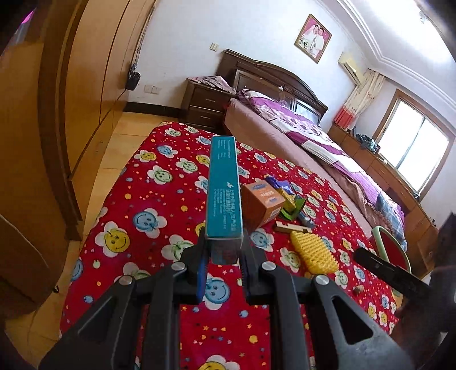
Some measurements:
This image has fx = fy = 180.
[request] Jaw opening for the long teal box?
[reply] 1.9 cm
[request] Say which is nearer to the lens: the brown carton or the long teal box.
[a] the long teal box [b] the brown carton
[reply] a
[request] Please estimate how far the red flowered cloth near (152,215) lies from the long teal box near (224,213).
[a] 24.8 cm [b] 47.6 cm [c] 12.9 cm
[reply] c
